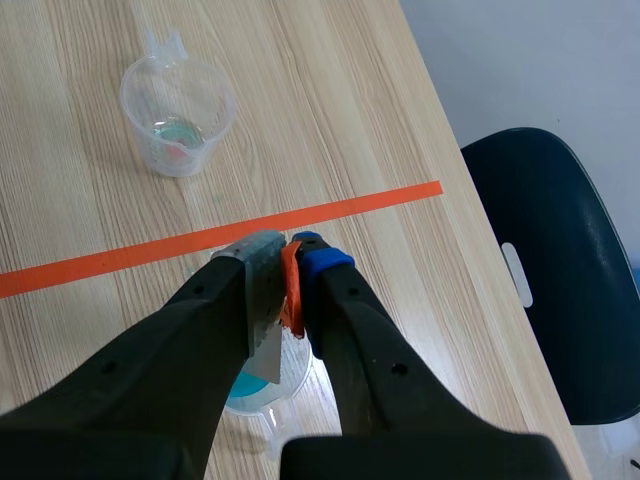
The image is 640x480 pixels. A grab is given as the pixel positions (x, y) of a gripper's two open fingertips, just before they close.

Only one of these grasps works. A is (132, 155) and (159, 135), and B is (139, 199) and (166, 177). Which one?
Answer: A

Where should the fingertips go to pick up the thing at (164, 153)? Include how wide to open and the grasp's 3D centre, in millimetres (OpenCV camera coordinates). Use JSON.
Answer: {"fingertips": [[94, 121], [163, 111]], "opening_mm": 58, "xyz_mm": [-174, -108, 345]}

